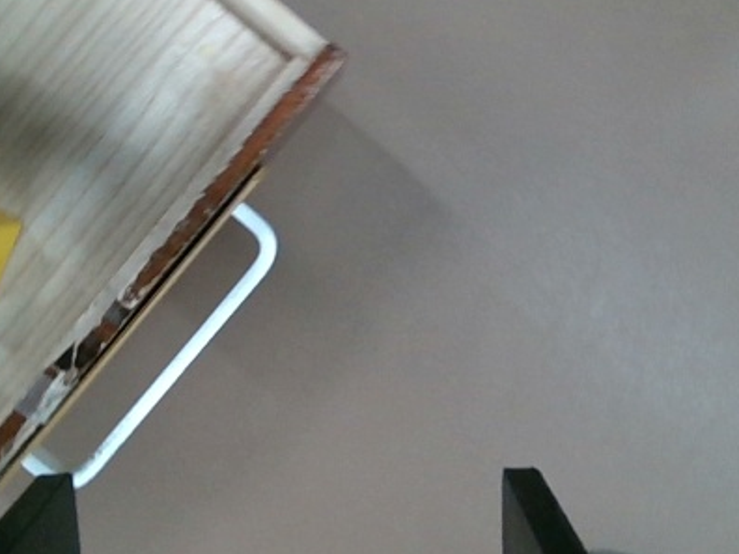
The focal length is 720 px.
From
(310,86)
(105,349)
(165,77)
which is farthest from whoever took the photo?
(165,77)

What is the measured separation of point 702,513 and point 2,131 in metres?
0.486

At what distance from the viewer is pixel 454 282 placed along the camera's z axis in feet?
1.570

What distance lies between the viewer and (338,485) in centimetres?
49.3

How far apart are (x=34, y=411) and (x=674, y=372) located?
1.264 ft

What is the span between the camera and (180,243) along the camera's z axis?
0.298 metres

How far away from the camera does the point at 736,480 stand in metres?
0.492

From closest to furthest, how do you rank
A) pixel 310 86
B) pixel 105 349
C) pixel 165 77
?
pixel 310 86 < pixel 105 349 < pixel 165 77

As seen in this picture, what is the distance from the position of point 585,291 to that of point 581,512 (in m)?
0.146

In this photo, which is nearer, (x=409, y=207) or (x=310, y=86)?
(x=310, y=86)

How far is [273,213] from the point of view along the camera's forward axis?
0.474 metres

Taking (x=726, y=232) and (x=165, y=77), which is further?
(x=726, y=232)

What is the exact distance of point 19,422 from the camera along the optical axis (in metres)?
0.307

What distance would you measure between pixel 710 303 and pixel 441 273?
17.5 cm

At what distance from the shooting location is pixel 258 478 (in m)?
0.493

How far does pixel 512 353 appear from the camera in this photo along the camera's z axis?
0.483 metres

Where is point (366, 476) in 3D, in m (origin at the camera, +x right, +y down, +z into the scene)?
(-0.002, 0.132, 0.492)

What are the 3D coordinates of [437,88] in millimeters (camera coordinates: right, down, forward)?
(44, -123, 465)

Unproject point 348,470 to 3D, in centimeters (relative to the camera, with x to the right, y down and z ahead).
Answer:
(-1.5, 12.8, 49.2)

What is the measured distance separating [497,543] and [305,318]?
19.7 centimetres

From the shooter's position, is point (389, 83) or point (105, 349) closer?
point (105, 349)

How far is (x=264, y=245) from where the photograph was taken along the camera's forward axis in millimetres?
352

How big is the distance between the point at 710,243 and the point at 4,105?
1.407ft
